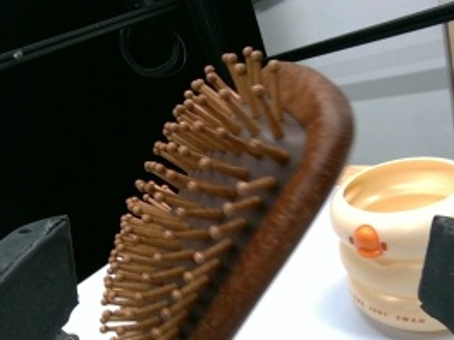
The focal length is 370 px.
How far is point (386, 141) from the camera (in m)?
1.49
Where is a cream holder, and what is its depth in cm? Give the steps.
Pixel: (386, 203)
Endpoints: (367, 312), (431, 158)
Size in the image = sqrt((431 - 367)^2 + (312 - 158)^2) = 167 px
Real size ≈ 12.2 cm
Distance from the camera = focal length * real size / size in the image = 370 * 12.2 / 167 = 27.0 cm
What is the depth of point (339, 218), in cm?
26.5
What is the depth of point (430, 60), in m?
1.25
